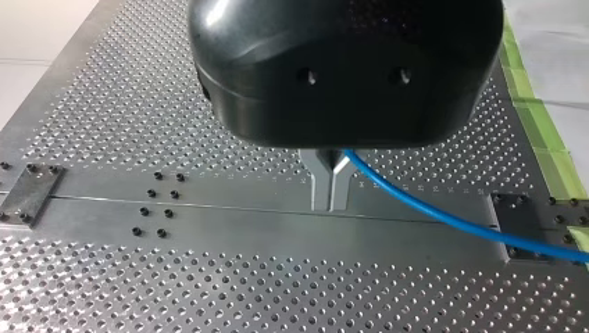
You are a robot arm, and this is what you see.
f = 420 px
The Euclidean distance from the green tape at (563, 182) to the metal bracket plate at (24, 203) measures 71 centimeters.
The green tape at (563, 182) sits 58 centimeters from the camera.
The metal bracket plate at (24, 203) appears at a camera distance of 53 centimeters.
